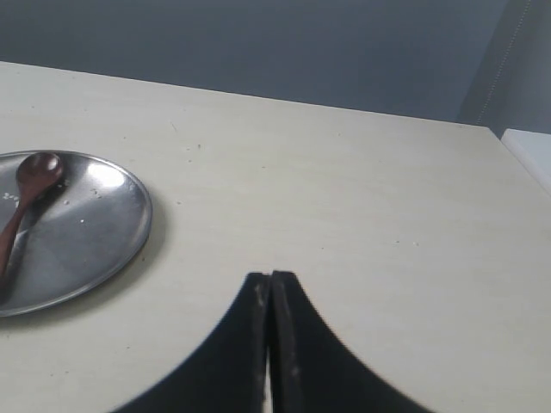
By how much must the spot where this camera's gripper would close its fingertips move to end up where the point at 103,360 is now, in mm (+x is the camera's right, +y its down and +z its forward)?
(-111, 80, 160)

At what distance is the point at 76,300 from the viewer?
31.4cm

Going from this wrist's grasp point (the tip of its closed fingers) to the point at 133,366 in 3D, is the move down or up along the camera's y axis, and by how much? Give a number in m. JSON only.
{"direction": "down", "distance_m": 0.084}

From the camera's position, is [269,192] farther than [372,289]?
Yes

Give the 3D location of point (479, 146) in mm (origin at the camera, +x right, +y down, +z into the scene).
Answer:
(301, -63, 625)

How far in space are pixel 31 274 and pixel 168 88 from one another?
38.6 cm

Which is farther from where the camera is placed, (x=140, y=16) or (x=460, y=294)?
(x=140, y=16)

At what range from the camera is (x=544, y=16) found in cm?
85.4

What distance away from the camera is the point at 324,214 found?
17.42 inches

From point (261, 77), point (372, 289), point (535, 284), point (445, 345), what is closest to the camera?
point (445, 345)

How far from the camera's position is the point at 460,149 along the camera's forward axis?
611 millimetres

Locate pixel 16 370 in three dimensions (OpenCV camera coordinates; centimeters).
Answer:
(-16.0, 11.3, 26.7)

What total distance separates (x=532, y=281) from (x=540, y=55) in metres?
0.691

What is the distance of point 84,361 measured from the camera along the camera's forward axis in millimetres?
278

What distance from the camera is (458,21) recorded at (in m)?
0.860

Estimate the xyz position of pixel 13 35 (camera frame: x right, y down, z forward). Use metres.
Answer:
(-0.526, -0.311, 0.864)

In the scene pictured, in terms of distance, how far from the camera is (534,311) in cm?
37.3

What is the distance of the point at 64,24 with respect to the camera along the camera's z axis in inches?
33.59

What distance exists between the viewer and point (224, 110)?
0.608 metres

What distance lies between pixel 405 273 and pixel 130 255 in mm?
240

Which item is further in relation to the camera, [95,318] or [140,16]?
[140,16]

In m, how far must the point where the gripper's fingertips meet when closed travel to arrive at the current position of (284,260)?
0.261

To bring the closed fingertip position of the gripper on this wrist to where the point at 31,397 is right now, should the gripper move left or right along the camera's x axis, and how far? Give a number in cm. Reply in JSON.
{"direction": "left", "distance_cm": 14.4}

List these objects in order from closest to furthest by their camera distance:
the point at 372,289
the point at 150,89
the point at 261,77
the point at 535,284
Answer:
the point at 372,289 < the point at 535,284 < the point at 150,89 < the point at 261,77

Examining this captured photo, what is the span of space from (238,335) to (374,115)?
0.620 m

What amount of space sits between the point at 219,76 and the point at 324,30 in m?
0.238

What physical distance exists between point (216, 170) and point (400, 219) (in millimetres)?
209
